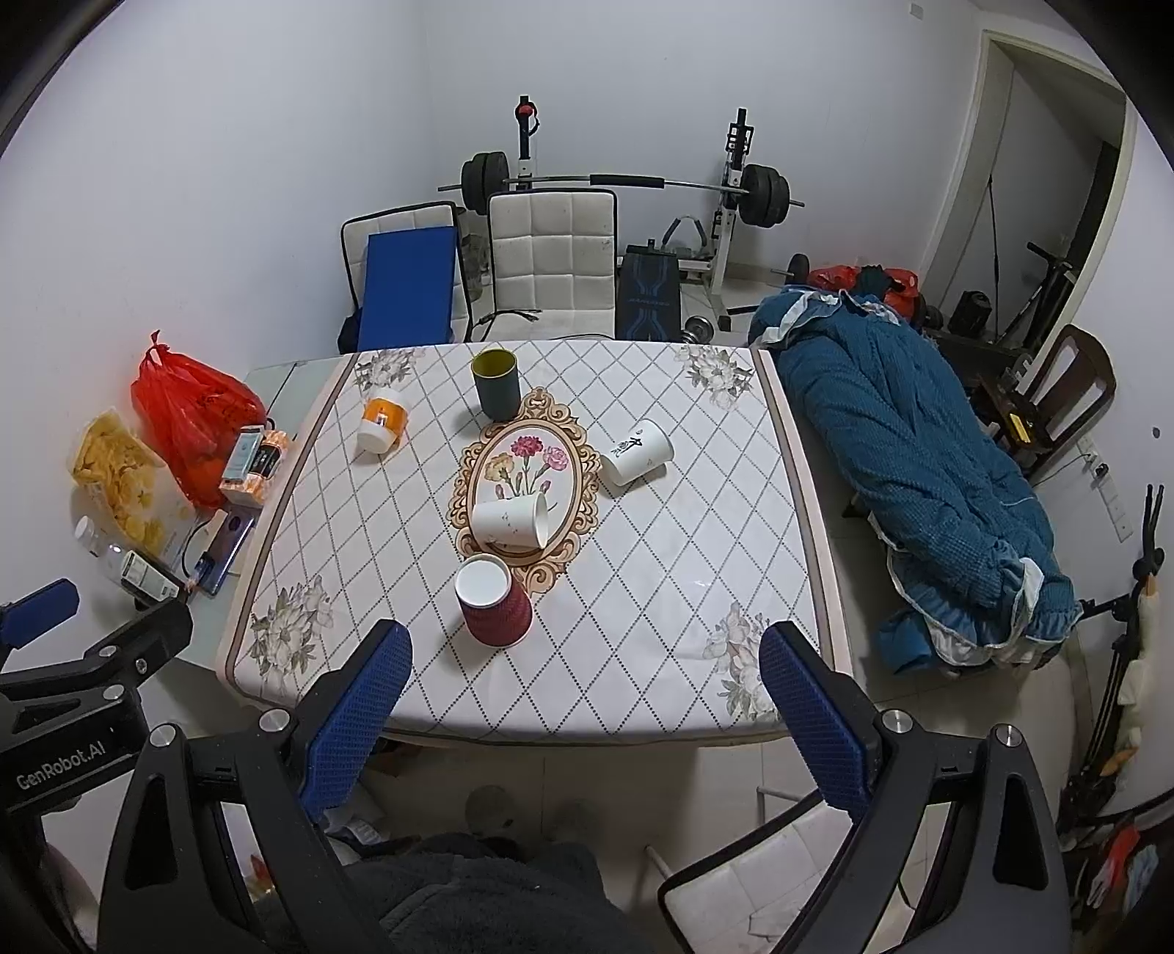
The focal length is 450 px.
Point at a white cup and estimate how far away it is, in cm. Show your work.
Pixel: (646, 448)
Endpoints: (602, 469), (665, 435)
Span in the image = √((665 − 602)² + (469 − 435)²) = 72 px
Real span ≈ 10.2 cm
Depth = focal length × real span ÷ span in the image = 450 × 10.2 ÷ 72 = 63.8 cm
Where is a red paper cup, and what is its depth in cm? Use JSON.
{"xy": [495, 604], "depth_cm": 45.3}
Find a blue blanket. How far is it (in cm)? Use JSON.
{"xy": [963, 528], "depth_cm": 89.1}
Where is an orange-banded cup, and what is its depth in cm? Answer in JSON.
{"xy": [385, 415], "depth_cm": 66.6}
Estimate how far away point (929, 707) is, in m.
1.046
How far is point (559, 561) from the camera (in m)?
0.596
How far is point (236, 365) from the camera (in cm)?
81.7
